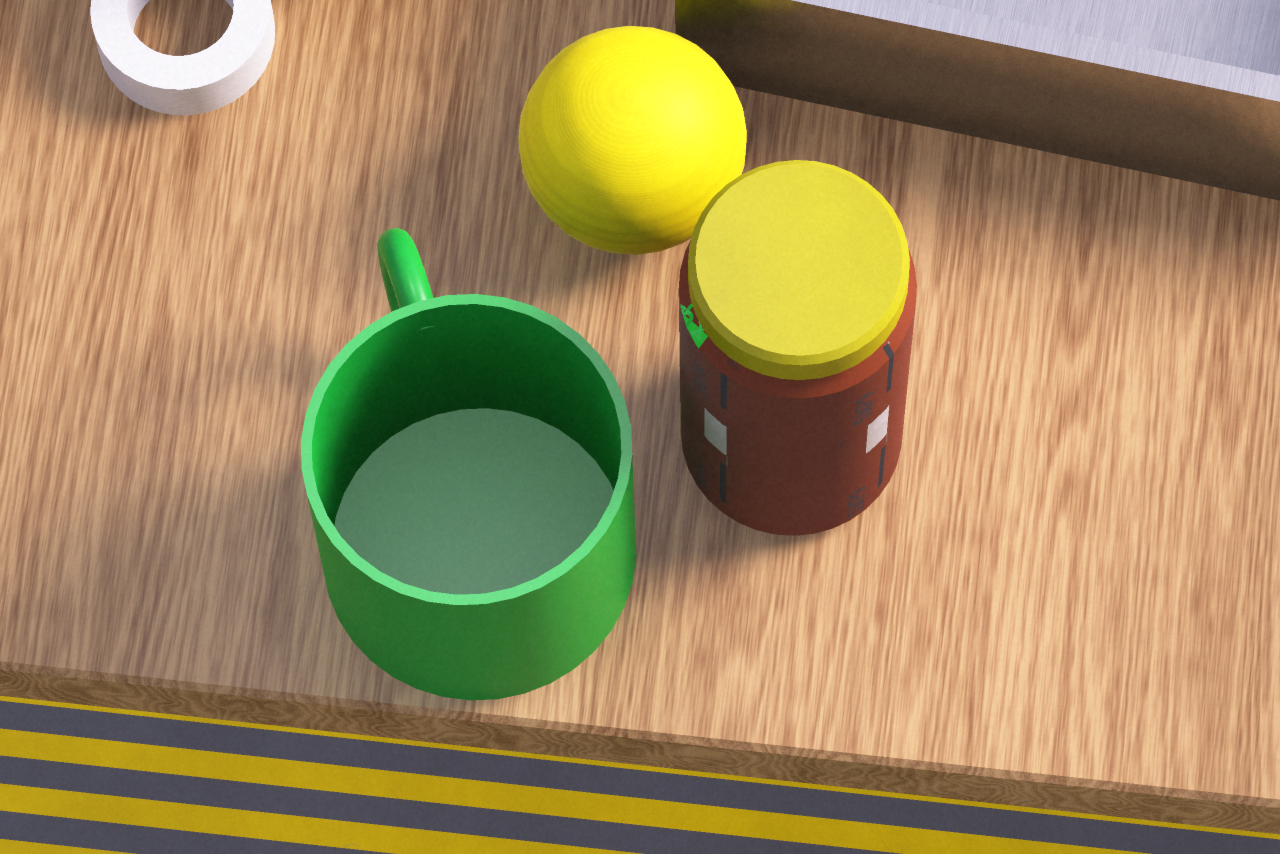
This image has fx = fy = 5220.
Q: Estimate how far the mug at (x=470, y=489) lies from point (x=1038, y=58) in the physical scene. Measure in meters. Answer in JSON.
A: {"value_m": 0.2}
Q: Could you tell me how far apart the jar at (x=795, y=347) and point (x=186, y=782) really are in meters? Answer in JSON.
A: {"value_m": 1.1}
Q: depth from camera for the mug at (x=470, y=489)
Measure in meters. Answer in JSON.
A: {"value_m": 1.5}
Q: How far off is the ball at (x=630, y=138) from whoever took this picture in meters? Answer in JSON.
A: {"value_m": 1.5}
Q: Tell me the distance between point (x=1168, y=795) and point (x=266, y=294). Measure in meters. Answer in JSON.
A: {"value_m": 0.3}
